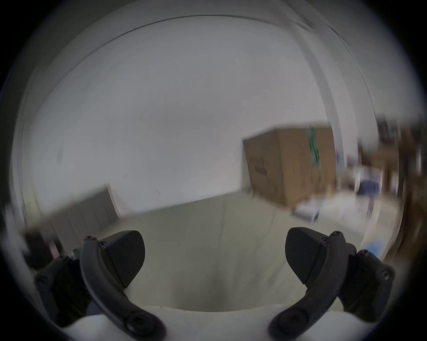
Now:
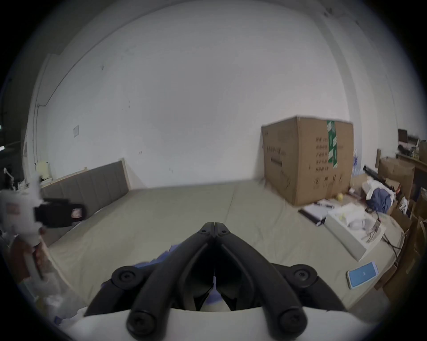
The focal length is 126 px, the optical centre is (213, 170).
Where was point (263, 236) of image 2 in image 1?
[261, 243]
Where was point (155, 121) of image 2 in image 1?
[138, 143]
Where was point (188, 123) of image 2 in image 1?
[170, 143]
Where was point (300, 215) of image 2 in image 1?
[292, 216]
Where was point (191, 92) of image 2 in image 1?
[171, 112]
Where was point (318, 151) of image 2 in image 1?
[301, 156]
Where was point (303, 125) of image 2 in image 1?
[283, 136]
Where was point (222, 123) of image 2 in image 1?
[203, 140]
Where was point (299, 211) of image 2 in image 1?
[291, 214]
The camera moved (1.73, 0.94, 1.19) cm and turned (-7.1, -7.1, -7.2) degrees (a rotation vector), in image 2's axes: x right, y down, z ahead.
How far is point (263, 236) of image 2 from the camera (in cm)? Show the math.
In image 1: (261, 243)
Lens distortion: too large to triangulate
Depth ~ 45.6 cm
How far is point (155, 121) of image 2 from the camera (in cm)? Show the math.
In image 1: (138, 143)
Lens distortion: too large to triangulate
Depth ~ 112.8 cm
